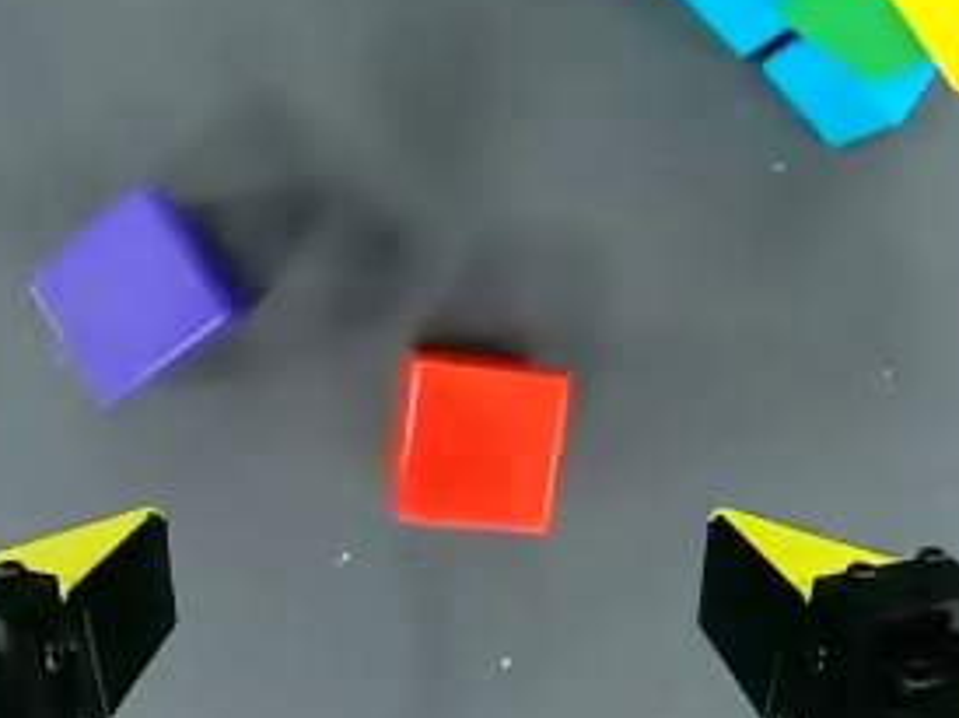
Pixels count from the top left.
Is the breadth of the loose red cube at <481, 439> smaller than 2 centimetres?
no

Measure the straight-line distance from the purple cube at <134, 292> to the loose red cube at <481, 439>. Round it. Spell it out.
seven centimetres

